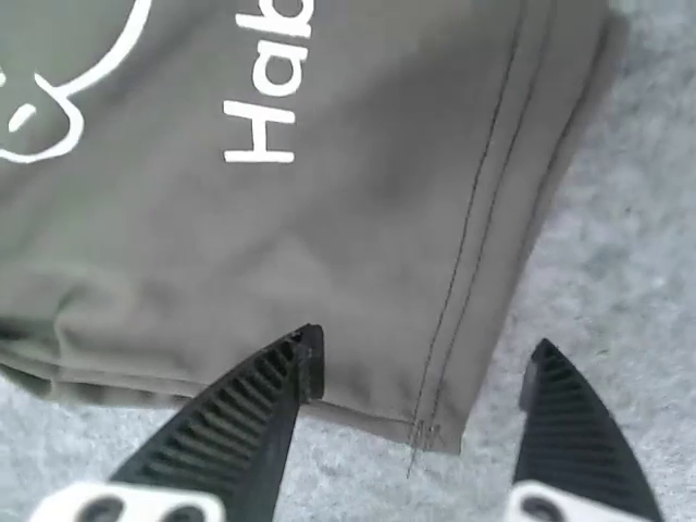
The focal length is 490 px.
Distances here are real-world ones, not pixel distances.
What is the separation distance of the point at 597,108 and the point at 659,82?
17 mm

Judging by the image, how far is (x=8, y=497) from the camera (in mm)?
243

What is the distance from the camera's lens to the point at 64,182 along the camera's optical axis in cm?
15.9

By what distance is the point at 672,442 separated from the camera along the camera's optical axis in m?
0.208

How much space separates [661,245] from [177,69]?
161mm

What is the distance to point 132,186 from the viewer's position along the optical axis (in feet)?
0.518

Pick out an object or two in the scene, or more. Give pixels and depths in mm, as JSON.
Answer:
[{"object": "folded brown shirt", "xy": [326, 195], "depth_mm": 157}]

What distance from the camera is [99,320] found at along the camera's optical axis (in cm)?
18.5

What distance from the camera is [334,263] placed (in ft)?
0.557

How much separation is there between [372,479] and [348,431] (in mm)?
33

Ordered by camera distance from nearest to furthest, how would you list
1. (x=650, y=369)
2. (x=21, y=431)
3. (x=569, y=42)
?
(x=569, y=42), (x=650, y=369), (x=21, y=431)

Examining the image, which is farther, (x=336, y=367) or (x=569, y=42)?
(x=336, y=367)

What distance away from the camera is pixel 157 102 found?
5.77 inches

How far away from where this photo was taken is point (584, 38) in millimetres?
132

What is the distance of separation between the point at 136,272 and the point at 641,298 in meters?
0.178

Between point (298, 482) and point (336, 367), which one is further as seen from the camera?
point (298, 482)

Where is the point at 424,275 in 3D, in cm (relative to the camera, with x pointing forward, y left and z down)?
(17.1, -2.3, 0.5)

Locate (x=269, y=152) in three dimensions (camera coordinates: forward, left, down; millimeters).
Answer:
(151, 28, -34)
